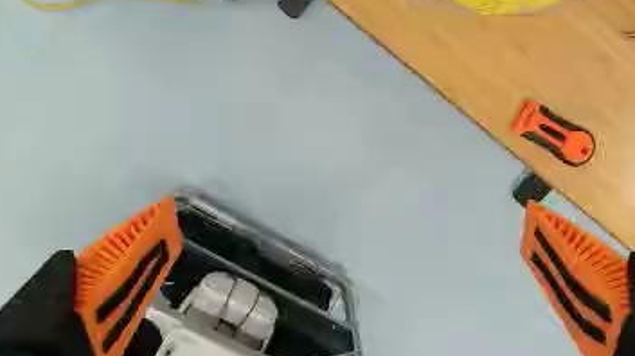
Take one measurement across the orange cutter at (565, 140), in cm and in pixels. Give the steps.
True size ≈ 11.0 cm
Edge pixels: (518, 115), (592, 155)
Size in pixels = √((592 − 518)² + (155 − 115)²) = 84 px
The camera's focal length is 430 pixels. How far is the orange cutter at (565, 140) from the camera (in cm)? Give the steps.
Depth = focal length × true size / size in pixels = 430 × 11.0 / 84 = 56.3 cm
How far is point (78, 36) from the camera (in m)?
1.156
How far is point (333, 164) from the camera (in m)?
1.236
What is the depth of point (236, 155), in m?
1.213
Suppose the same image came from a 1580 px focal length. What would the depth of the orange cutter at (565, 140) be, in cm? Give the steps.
Depth = focal length × true size / size in pixels = 1580 × 11.0 / 84 = 206.9 cm
